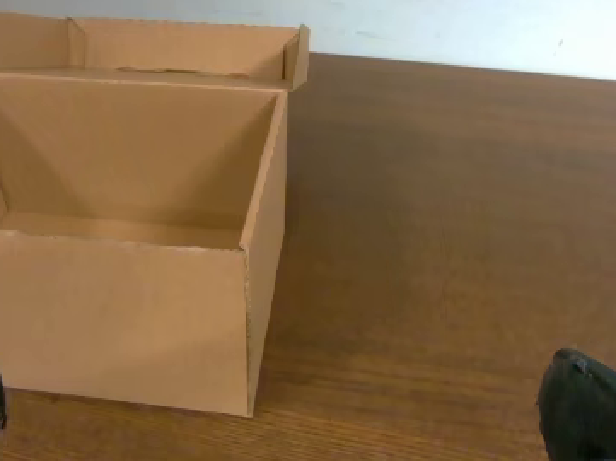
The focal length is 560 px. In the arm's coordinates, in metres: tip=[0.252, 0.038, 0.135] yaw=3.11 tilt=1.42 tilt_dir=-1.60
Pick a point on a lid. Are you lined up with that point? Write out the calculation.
Lid: at (9, 41)
Spot straight below the gripper: below the picture
Error right in the picture ≈ -0.181 m
Error up in the picture ≈ 0.296 m
Picture right, in the arm's axes = (cos(yaw), sin(yaw)) = (cos(3.11), sin(3.11)) = (-1.000, 0.032)
Picture up, in the arm's axes = (-sin(yaw), cos(yaw)) = (-0.032, -1.000)
Move = error right * picture right + error up * picture up = -0.181 * (-1.000, 0.032) + 0.296 * (-0.032, -1.000) = (0.172, -0.302) m
New position = tip + move = (0.252, 0.038) + (0.172, -0.302) = (0.424, -0.264) m
Length of the move = sqrt(0.172^2 + (-0.302)^2) = 0.348 m
Lined up (within 0.02 m)? 0.348 >= 0.02, so no
